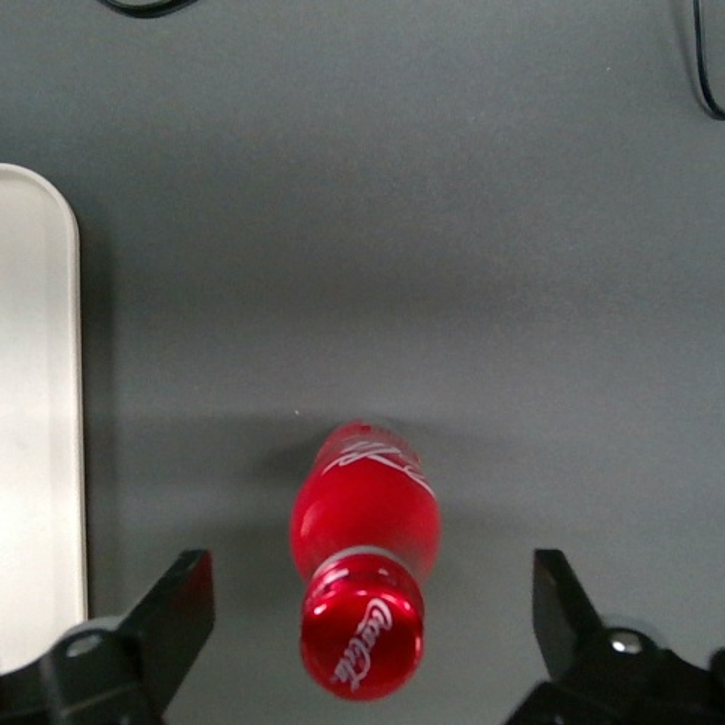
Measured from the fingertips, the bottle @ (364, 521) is 0.01 m away.
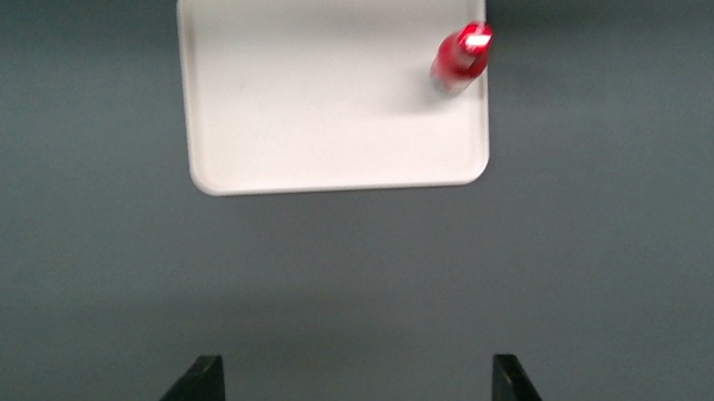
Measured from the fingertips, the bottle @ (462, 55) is 0.38 m away.
